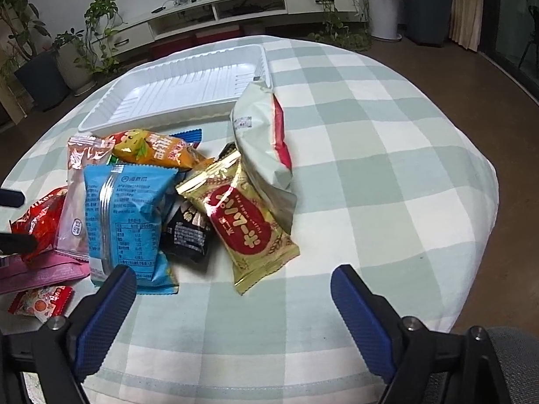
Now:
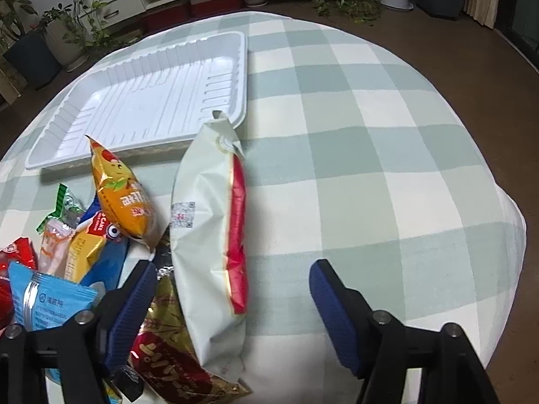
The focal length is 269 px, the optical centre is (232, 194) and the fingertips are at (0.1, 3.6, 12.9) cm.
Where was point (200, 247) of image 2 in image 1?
[257, 139]
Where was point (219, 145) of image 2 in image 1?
[262, 90]
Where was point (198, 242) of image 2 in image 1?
[256, 136]
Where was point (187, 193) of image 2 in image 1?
[244, 113]
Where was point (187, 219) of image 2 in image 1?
[247, 124]
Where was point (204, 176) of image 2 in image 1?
[255, 104]
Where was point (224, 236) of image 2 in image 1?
[272, 134]
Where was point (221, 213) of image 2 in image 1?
[268, 122]
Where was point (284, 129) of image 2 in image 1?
[298, 102]
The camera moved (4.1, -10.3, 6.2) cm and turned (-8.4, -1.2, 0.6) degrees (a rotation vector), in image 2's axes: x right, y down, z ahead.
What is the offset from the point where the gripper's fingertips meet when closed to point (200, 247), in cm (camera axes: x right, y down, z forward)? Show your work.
Match in image 1: (257, 139)
Lens distortion: small
Without the rotation = (257, 139) rotated by (8.4, 1.2, -0.6) degrees = (263, 96)
Parallax in y = 96 - 247 = -151 px
Pixels from centre = 96 - 194 = -98 px
Depth = (focal length * move down - pixels from centre * move ahead) / parallax = (269 * (-10.3) - (-98) * 6.2) / (-151) = (-2770.7 - (-607.6)) / (-151) = -2163.1 / (-151) = 14.3 cm
Right of the camera = (x - centre x) * depth / focal length = (200 - 232) * 14.3 / 269 = -1.7 cm
Down from the camera = (y - centre y) * depth / focal length = (247 - 194) * 14.3 / 269 = 2.8 cm
Offset = (right, down, depth) - fingertips = (-1.7, 2.8, 14.3) - (0.1, 3.6, 12.9) = (-1.8, -0.8, 1.4) cm
Is that point where the fingertips would close? no
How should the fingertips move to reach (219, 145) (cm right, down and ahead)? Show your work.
Match in image 1: (262, 90)
Lens distortion: too large to triangulate
Estimated depth ≈ 16.3 cm
Right of the camera = (x - centre x) * depth / focal length = (219 - 232) * 16.3 / 269 = -0.8 cm
Down from the camera = (y - centre y) * depth / focal length = (145 - 194) * 16.3 / 269 = -3.0 cm
Offset = (right, down, depth) - fingertips = (-0.8, -3.0, 16.3) - (0.1, 3.6, 12.9) = (-0.9, -6.6, 3.4) cm
Is that point where the fingertips would close? no
